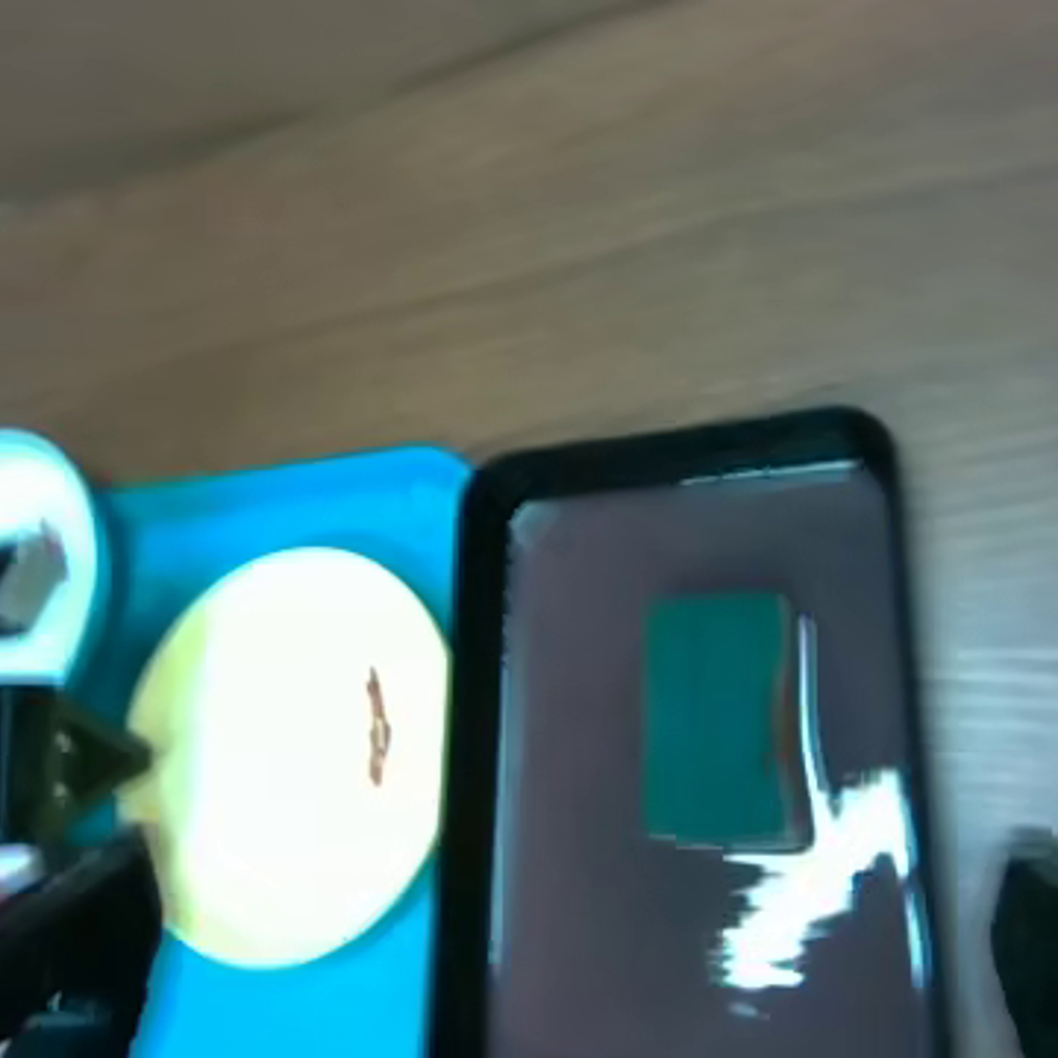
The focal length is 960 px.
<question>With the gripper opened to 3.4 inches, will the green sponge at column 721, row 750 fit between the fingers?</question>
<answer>Yes.</answer>
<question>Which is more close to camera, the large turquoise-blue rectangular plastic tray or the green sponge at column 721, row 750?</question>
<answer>The green sponge.</answer>
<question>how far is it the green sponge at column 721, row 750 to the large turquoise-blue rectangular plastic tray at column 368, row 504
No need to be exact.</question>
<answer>9 inches.</answer>
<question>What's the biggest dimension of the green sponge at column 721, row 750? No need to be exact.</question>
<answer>4 inches.</answer>
